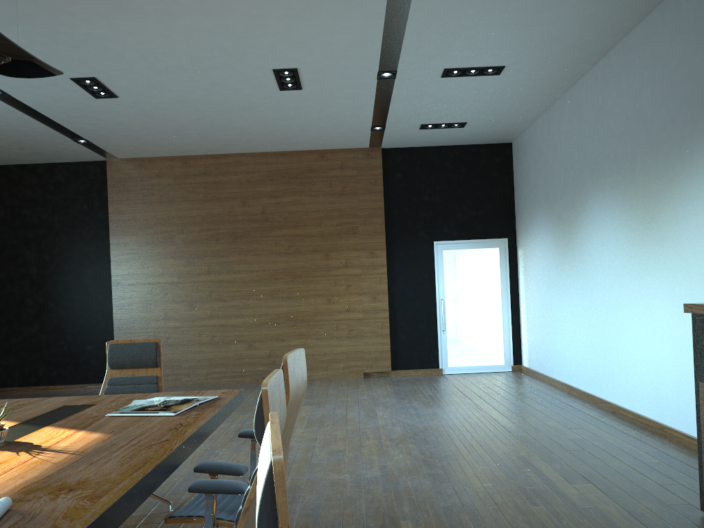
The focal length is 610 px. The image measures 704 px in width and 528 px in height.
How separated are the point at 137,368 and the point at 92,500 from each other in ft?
8.65

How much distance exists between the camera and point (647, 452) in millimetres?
4897

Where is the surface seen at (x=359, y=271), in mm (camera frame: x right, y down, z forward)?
(127, -336, 9790)

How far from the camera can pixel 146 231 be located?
9.78 m

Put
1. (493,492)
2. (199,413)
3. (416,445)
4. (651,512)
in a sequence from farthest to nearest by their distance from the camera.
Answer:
(416,445) > (493,492) > (651,512) > (199,413)

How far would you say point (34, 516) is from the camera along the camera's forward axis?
170 cm

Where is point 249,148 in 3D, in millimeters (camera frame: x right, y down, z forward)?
(-1599, -2245, 9540)

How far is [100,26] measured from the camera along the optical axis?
5117mm

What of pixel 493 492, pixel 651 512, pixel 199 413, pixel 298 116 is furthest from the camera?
pixel 298 116

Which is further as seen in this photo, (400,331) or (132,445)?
(400,331)

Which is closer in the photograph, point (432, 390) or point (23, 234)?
point (432, 390)

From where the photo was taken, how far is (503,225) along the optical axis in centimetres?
989

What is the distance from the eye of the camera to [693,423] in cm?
494

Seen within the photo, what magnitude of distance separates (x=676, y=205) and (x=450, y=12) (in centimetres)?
248

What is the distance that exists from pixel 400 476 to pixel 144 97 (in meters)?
5.10

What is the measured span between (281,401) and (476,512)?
2152mm

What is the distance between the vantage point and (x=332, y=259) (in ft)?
32.1

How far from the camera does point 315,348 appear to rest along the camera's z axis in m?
9.79

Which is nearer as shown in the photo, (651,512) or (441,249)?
(651,512)

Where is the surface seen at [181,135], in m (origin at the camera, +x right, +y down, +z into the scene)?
(-2.41, -2.21, 8.61)

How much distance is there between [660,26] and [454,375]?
585 centimetres

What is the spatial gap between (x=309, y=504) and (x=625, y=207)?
13.8 feet

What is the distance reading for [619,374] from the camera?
20.6 ft
